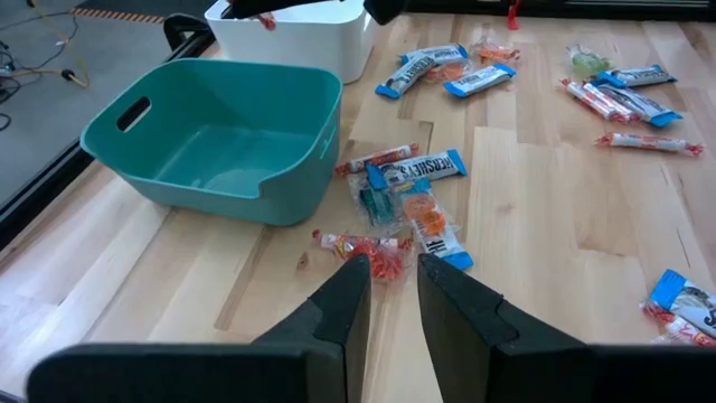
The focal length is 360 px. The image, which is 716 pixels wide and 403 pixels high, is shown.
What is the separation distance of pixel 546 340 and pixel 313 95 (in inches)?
12.98

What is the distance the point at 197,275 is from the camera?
0.29 metres

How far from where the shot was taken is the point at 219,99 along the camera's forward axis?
387 mm

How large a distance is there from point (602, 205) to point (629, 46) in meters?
0.30

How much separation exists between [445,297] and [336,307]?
0.078 feet

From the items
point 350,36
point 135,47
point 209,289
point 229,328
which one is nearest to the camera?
point 229,328

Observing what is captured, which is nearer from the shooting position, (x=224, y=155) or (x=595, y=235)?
(x=595, y=235)

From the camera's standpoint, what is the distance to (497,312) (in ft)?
0.23

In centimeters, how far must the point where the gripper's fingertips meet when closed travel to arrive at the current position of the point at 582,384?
7.3

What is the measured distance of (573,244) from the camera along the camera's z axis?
290 mm

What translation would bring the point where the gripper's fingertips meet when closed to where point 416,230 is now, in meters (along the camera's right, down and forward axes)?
(0.035, 0.002, 0.187)

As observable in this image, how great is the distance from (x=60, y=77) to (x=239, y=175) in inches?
104.46

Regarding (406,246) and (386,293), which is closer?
(386,293)

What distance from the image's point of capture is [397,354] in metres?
0.24

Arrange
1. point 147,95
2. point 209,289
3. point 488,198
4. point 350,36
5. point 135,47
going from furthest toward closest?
point 135,47 → point 350,36 → point 147,95 → point 488,198 → point 209,289

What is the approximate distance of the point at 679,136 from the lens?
361 mm

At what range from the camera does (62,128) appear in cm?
188.4

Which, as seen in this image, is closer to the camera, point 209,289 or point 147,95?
point 209,289

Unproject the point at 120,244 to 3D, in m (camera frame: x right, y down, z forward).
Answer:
(-0.214, 0.035, 0.319)

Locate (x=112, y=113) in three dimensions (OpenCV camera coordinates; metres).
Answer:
(-0.222, -0.081, 0.320)

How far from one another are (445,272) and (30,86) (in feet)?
9.81

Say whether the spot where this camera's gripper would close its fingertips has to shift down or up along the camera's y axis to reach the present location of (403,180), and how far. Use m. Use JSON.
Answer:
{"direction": "up", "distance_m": 0.041}

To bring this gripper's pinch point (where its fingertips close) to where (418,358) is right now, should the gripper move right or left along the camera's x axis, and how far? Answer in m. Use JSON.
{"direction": "right", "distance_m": 0.029}

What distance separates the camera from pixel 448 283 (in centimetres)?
8.3

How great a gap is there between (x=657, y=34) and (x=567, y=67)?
160 millimetres

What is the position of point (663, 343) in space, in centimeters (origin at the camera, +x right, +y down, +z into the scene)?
(19.9, 9.1, 23.6)

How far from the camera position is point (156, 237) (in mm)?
321
